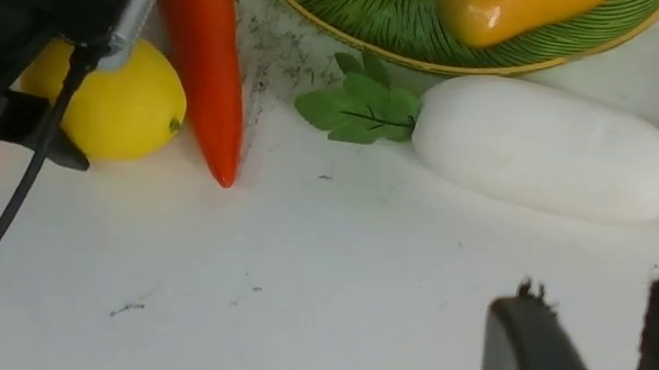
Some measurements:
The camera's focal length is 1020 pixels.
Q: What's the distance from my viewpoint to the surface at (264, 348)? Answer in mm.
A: 486mm.
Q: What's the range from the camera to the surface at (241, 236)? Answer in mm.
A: 513mm.
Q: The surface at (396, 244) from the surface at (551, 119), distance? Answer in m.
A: 0.095m.
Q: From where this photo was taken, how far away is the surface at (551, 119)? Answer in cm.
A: 49.5cm.
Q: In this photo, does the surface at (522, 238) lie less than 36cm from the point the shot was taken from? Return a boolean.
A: False
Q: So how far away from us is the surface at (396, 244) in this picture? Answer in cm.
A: 51.4cm.
